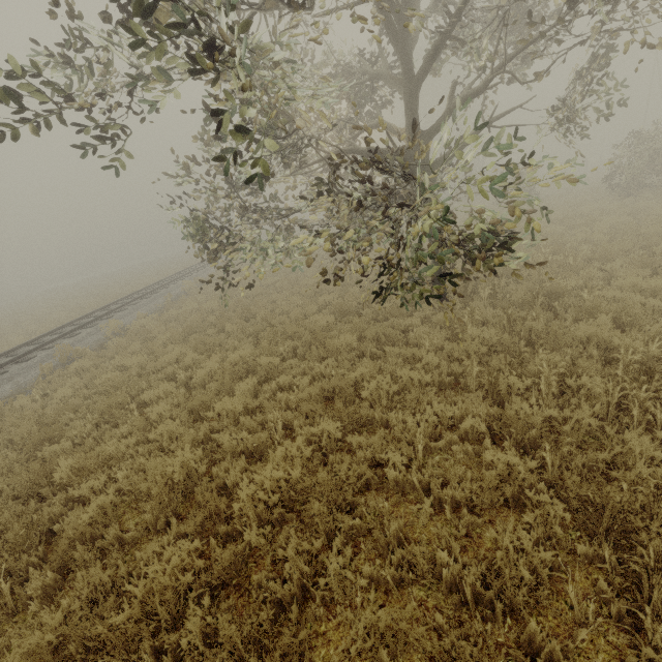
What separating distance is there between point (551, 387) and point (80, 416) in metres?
9.67

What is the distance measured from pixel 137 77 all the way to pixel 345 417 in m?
5.42

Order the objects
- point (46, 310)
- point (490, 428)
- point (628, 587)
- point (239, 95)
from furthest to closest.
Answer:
point (46, 310)
point (490, 428)
point (239, 95)
point (628, 587)

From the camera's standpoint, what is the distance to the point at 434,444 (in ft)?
15.6

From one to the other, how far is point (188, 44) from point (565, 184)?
32.8 meters

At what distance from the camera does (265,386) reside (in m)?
7.00

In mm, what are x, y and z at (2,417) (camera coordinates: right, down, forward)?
(-8519, 2240, 8586)

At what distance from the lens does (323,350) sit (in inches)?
312

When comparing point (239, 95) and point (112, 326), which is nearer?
point (239, 95)

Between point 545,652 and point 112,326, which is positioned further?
point 112,326

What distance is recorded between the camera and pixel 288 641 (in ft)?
8.52

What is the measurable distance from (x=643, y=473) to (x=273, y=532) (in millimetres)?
4115

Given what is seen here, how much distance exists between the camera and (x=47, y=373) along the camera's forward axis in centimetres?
1022

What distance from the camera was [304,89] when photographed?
172 inches

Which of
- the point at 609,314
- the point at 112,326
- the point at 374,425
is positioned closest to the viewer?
the point at 374,425

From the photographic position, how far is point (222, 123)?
140 inches

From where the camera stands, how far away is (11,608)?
388 cm

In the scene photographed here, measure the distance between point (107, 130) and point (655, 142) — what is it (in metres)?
24.3

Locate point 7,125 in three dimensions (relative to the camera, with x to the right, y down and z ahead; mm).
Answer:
(-3757, -2387, 3848)

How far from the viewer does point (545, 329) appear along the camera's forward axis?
6.90 metres

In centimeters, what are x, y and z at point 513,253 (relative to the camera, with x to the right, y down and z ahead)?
(329, -139, 597)
